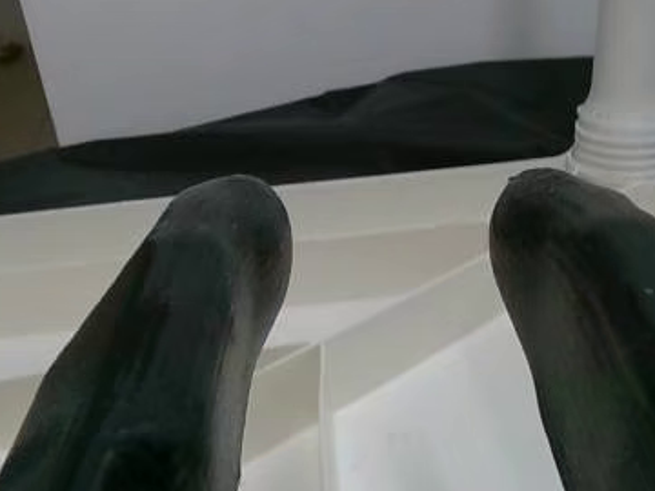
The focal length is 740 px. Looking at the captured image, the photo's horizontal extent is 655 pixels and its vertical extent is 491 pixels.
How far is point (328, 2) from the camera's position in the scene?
0.49m

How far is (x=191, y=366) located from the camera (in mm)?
64

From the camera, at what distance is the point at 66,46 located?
0.47 m

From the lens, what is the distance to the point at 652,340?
6.4 cm

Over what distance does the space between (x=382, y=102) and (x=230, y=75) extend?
108 mm

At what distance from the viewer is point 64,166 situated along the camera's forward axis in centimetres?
46.4

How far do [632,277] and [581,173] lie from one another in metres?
0.28

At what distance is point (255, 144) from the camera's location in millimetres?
454

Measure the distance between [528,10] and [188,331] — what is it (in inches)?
19.91

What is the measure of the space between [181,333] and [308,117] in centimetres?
42.1

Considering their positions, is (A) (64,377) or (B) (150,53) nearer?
(A) (64,377)

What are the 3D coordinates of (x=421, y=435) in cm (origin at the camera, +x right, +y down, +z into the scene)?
(2.8, 5.6, 22.7)

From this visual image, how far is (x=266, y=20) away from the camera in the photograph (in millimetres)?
488

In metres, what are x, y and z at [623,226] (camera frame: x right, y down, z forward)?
(0.030, -0.002, 0.074)

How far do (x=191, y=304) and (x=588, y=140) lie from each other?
29.4 centimetres

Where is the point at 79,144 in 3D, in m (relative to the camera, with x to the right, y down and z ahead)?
(-0.165, -0.067, 0.487)

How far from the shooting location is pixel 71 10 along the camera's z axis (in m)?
0.47

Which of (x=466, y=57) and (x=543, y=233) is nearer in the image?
(x=543, y=233)

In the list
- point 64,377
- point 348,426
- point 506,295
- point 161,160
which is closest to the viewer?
point 64,377

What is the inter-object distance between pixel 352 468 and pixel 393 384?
0.133 ft

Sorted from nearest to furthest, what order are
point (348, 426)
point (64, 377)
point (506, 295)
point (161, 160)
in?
point (64, 377), point (506, 295), point (348, 426), point (161, 160)

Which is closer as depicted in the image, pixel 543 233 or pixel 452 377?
pixel 543 233

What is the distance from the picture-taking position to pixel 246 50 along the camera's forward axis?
1.621 feet
